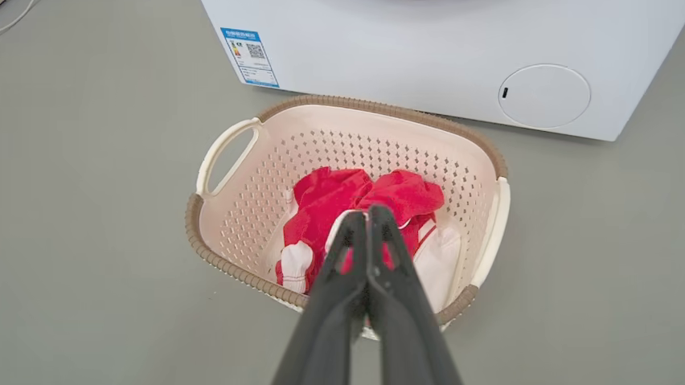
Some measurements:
The real width of the round cap is roughly 11 centimetres.
